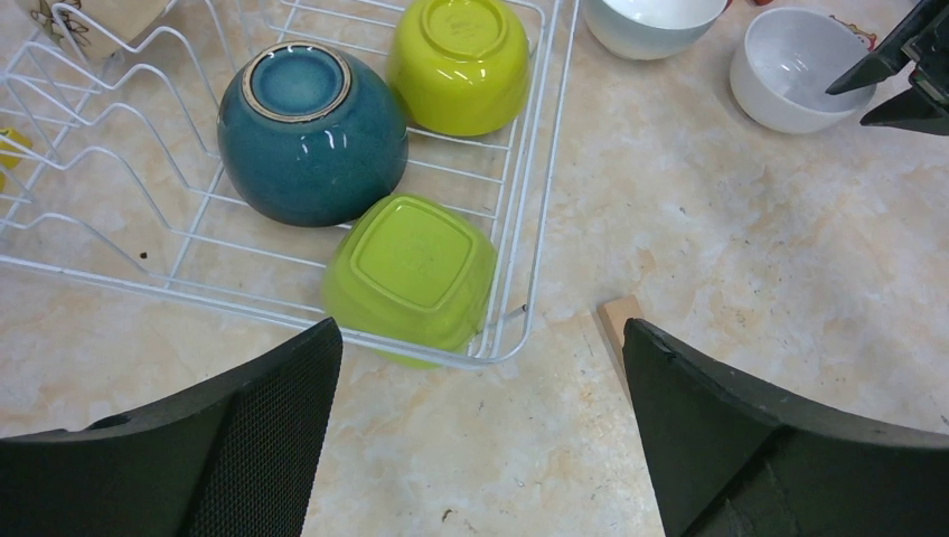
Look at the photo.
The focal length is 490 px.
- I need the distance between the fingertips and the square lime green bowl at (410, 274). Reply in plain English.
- 12.5 cm in a straight line.
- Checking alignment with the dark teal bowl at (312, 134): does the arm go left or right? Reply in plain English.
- I'd say left.
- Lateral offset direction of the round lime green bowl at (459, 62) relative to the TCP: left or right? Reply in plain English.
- Looks like left.
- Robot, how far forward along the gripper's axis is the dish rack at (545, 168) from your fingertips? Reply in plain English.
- About 22.8 cm, forward only.
